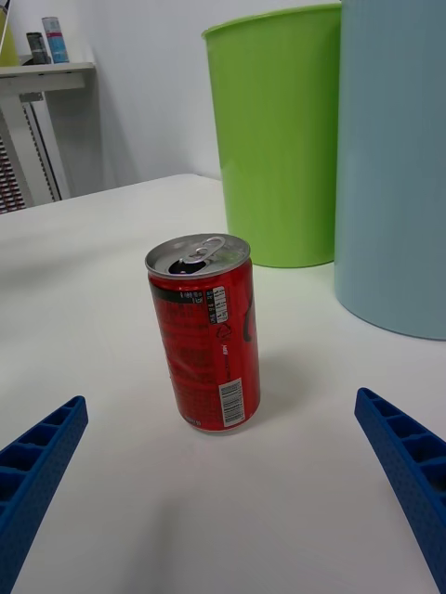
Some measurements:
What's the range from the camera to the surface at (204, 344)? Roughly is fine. Roughly 7 in.
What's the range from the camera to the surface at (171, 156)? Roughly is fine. Roughly 39 in.
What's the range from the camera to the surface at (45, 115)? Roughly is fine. Roughly 84 in.
